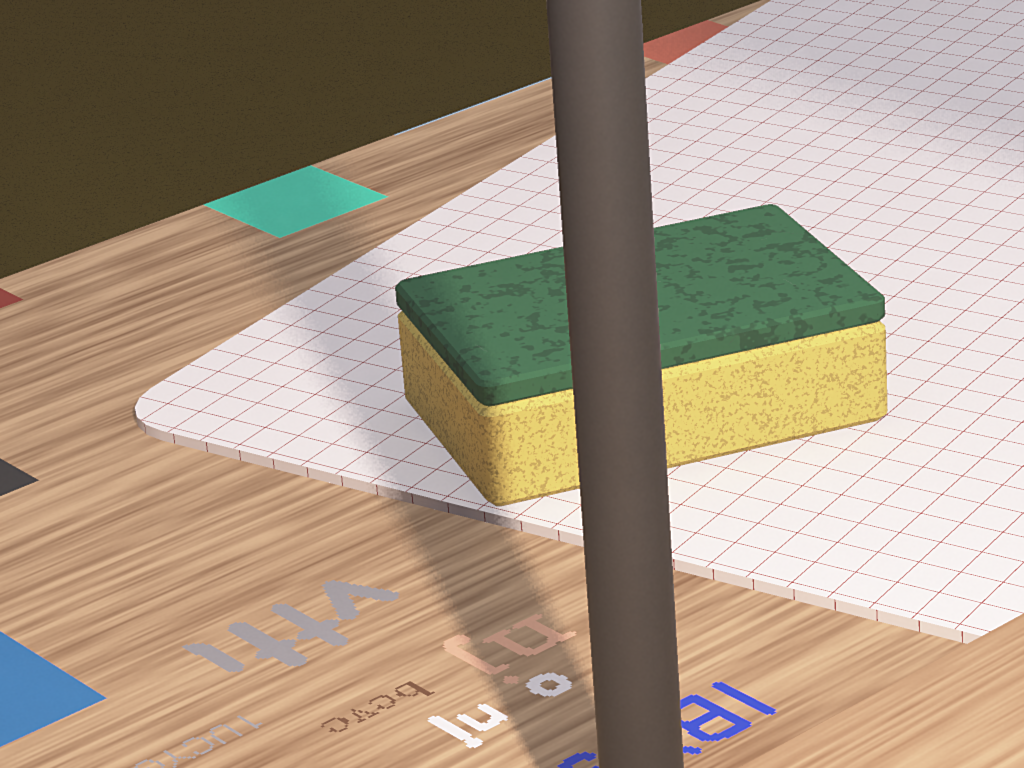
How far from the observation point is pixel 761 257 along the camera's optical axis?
77.2 centimetres

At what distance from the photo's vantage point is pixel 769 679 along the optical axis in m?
0.670

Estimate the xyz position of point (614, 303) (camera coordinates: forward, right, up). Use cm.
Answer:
(55.0, 1.6, 1.3)

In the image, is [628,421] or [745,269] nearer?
[628,421]

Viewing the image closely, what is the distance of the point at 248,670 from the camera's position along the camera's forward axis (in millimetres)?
688

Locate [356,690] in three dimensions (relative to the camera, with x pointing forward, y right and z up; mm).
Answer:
(678, -30, -60)

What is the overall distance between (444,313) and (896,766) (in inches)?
7.38

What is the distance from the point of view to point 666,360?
0.735 m

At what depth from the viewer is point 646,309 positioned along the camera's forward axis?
0.553 metres

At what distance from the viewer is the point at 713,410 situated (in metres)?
0.744

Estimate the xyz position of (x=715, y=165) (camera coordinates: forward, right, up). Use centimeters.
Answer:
(90.3, 5.3, 5.7)

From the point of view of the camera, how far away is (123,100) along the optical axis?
318.7cm

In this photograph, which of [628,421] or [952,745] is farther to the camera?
[952,745]

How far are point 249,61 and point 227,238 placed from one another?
239.1cm

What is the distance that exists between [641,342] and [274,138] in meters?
2.538

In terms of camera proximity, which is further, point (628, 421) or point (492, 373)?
point (492, 373)

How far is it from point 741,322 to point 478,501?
68mm

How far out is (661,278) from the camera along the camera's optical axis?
2.510ft

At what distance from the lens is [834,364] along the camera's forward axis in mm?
750

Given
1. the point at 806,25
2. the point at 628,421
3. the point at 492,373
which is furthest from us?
the point at 806,25

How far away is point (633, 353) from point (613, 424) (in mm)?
13

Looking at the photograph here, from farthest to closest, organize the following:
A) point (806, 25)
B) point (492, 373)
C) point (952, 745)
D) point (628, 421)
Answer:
1. point (806, 25)
2. point (492, 373)
3. point (952, 745)
4. point (628, 421)

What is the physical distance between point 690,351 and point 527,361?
0.116ft
